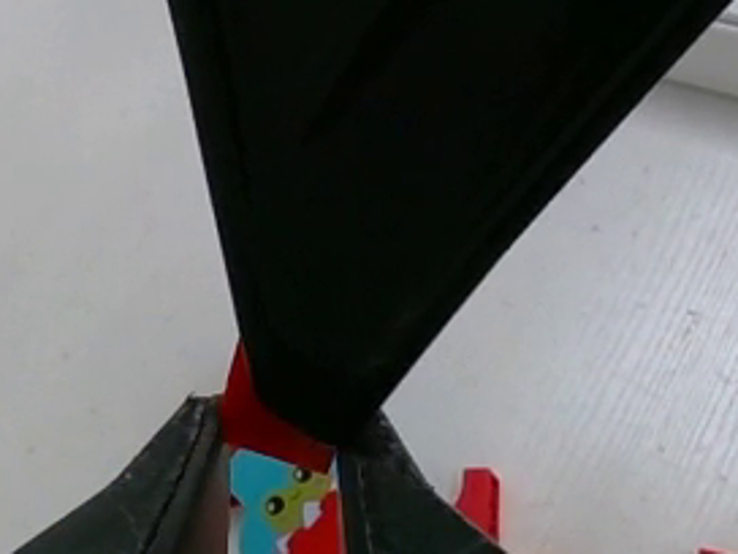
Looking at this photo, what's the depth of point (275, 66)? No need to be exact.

Approximately 0.10 meters.

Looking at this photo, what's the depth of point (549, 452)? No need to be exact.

Approximately 0.38 meters.

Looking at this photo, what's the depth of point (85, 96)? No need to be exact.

Approximately 0.54 meters.

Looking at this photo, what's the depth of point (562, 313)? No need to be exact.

Approximately 0.40 meters.

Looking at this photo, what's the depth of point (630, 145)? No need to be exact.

Approximately 0.42 meters.

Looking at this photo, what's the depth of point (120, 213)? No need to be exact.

Approximately 0.50 meters.

